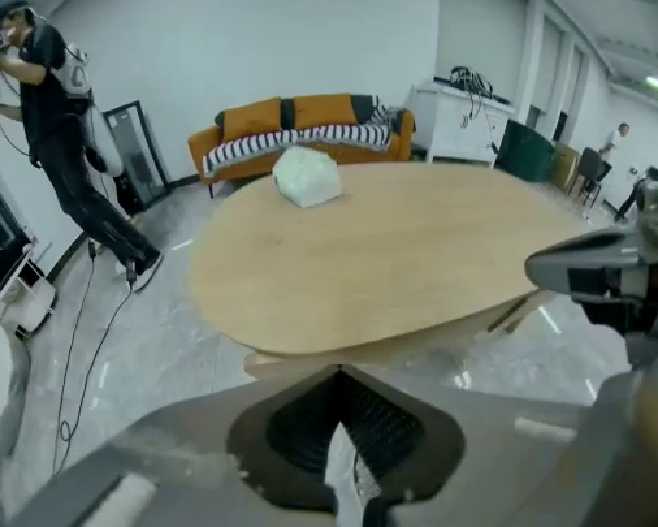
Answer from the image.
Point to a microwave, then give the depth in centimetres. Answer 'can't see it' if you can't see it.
can't see it
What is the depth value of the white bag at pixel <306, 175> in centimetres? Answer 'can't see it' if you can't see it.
33.6
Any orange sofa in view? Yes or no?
yes
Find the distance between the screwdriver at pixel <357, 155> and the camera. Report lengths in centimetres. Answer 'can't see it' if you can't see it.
can't see it
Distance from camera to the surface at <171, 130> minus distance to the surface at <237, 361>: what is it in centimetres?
81.3
